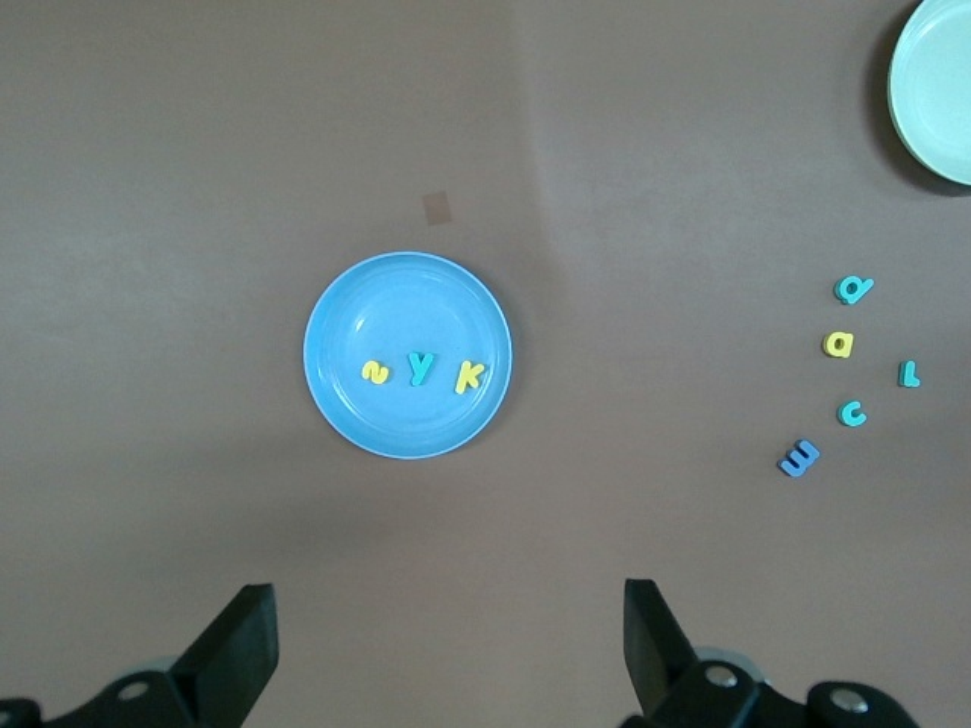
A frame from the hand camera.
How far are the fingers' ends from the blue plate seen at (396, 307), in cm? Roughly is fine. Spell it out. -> forty-four centimetres
